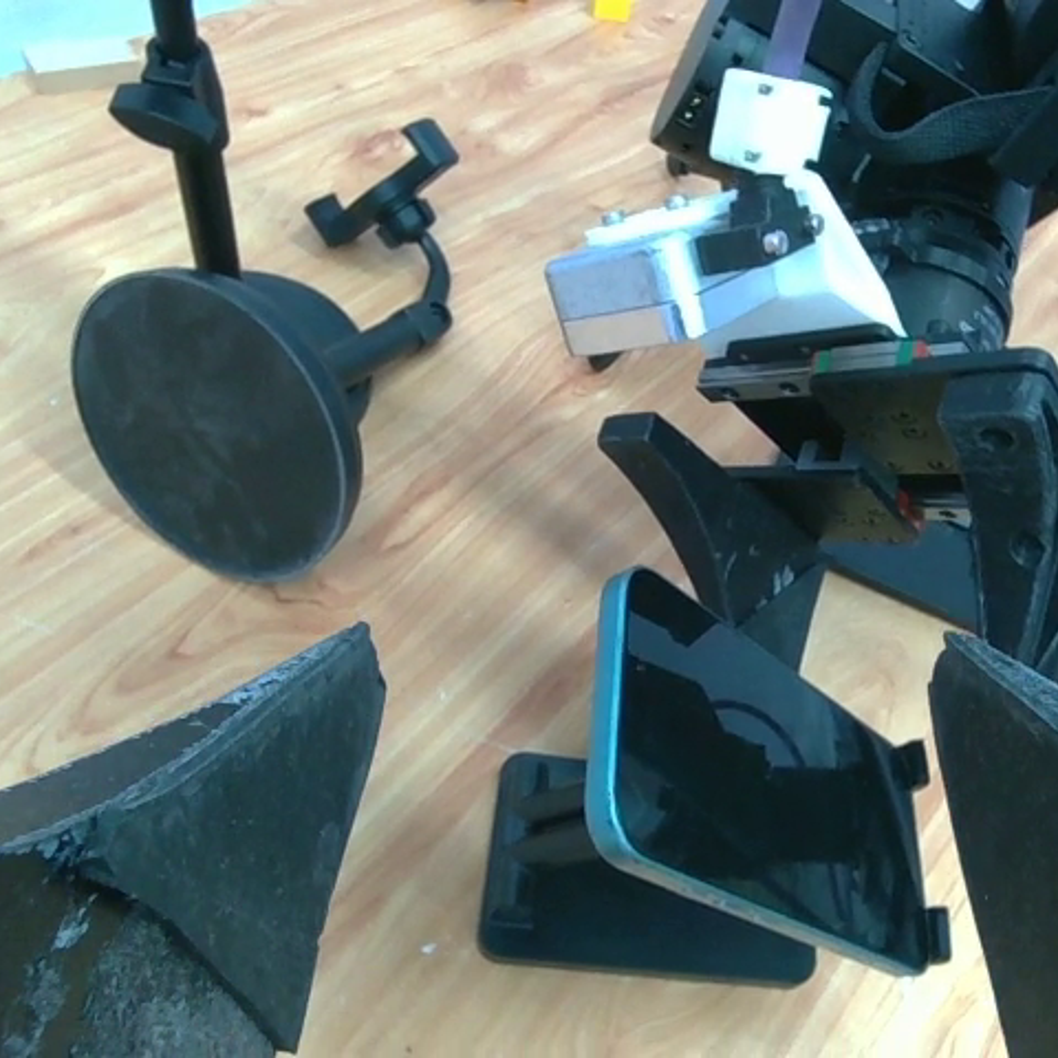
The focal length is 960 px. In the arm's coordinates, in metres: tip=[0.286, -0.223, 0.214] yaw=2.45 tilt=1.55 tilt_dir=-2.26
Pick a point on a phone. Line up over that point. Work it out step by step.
Phone: at (748, 805)
Going straight down, the gripper lands at: (603, 794)
Gap right in the picture ≈ 0.040 m
Gap up in the picture ≈ 0.013 m
Picture right, in the arm's axes = (cos(yaw), sin(yaw)) = (cos(2.45), sin(2.45)) = (-0.770, 0.638)
Picture up, in the arm's axes = (-sin(yaw), cos(yaw)) = (-0.638, -0.770)
Move = gap right × picture right + gap up × picture up = 0.040 × (-0.770, 0.638) + 0.013 × (-0.638, -0.770) = (-0.039, 0.016) m
Goal = tip + move = (0.286, -0.223) + (-0.039, 0.016) = (0.247, -0.207) m
Distance to move = √((-0.039)² + 0.016²) = 0.042 m
Lined up before moving (within 0.02 m)? 0.042 ≥ 0.02, so no
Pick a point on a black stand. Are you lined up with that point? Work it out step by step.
Black stand: at (223, 362)
Going straight down, the gripper lands at: (603, 794)
Gap right in the picture ≈ -0.124 m
Gap up in the picture ≈ 0.157 m
Picture right, in the arm's axes = (cos(yaw), sin(yaw)) = (cos(2.45), sin(2.45)) = (-0.770, 0.638)
Picture up, in the arm's axes = (-sin(yaw), cos(yaw)) = (-0.638, -0.770)
Move = gap right × picture right + gap up × picture up = -0.124 × (-0.770, 0.638) + 0.157 × (-0.638, -0.770) = (-0.005, -0.200) m
Goal = tip + move = (0.286, -0.223) + (-0.005, -0.200) = (0.281, -0.423) m
Distance to move = √((-0.005)² + (-0.200)²) = 0.200 m
Lined up (within 0.02 m)? 0.200 ≥ 0.02, so no
